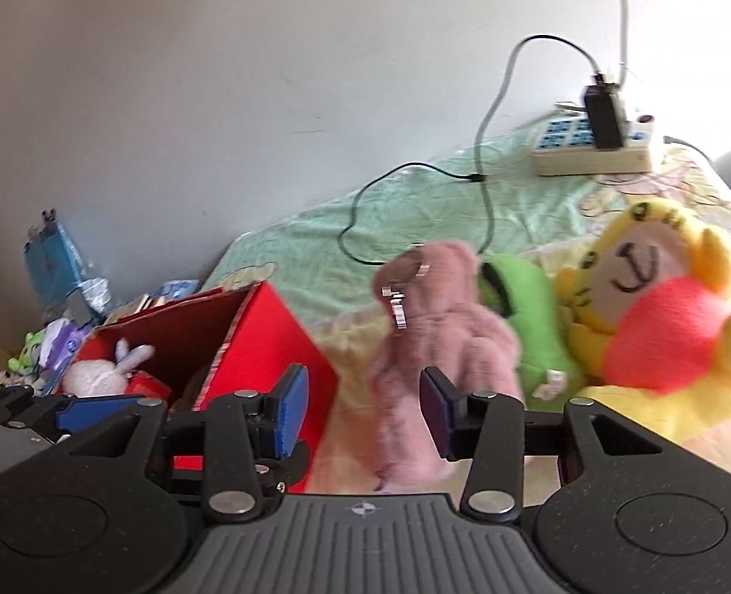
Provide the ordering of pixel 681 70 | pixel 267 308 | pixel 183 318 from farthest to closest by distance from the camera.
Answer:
pixel 681 70, pixel 183 318, pixel 267 308

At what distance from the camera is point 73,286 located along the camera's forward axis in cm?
89.7

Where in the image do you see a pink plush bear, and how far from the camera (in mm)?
[436, 333], 258 mm

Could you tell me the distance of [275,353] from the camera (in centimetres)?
33.2

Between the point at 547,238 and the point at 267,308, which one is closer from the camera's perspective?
the point at 267,308

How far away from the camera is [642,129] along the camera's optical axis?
1.345 feet

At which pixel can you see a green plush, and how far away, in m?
(522,323), 0.271 m

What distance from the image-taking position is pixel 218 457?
2.74 inches

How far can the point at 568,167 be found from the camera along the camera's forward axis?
1.546 feet

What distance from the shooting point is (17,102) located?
0.691 m

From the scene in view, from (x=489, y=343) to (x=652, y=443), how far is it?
18.1cm

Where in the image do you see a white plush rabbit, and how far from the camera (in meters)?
(106, 369), 0.405 meters

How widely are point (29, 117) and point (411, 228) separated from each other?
2.880 ft

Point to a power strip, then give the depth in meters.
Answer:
(588, 150), 0.440 meters

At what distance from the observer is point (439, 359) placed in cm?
24.7

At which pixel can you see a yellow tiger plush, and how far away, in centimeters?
(661, 308), 21.7 centimeters

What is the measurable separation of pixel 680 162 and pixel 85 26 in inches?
37.73

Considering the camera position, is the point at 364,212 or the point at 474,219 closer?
the point at 474,219

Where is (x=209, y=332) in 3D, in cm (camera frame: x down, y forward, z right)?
(3.5, 41.2, -15.2)

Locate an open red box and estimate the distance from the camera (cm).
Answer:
(269, 348), 32.8 cm

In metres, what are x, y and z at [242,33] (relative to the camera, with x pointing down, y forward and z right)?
(-0.405, 0.579, -0.193)

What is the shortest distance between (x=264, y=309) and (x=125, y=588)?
296mm

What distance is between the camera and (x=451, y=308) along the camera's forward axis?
0.269m
